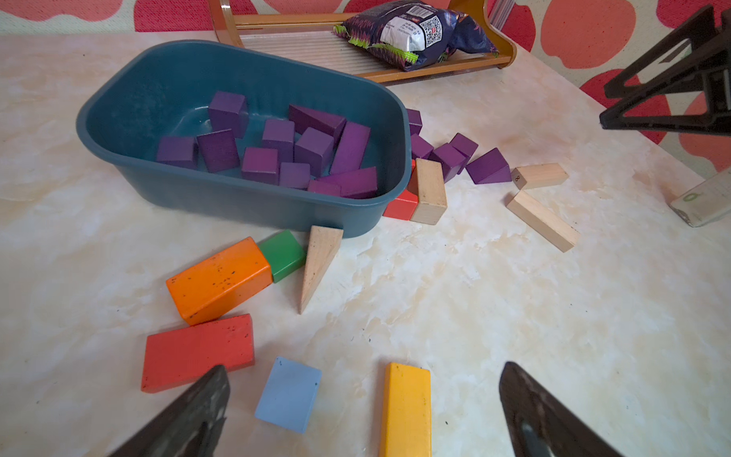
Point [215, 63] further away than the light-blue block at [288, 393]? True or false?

true

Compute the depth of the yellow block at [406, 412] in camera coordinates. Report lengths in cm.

17

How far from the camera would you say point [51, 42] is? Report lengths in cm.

31

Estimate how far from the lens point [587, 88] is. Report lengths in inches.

24

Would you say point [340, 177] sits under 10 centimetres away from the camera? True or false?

false

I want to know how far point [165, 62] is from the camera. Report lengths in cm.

24

